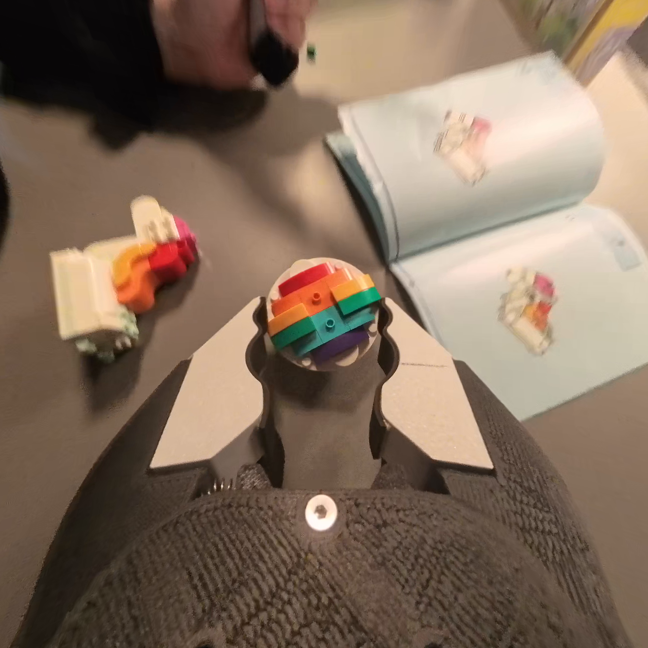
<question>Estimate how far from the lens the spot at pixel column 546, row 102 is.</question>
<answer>19.0 centimetres</answer>
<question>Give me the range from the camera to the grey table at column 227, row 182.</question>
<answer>20.6 centimetres</answer>
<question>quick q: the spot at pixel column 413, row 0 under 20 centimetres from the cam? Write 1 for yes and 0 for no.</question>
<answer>0</answer>
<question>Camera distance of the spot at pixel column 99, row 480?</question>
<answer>5.9 centimetres</answer>
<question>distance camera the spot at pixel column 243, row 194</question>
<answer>20.3 centimetres</answer>
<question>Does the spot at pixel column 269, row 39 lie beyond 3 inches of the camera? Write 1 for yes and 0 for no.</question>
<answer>1</answer>
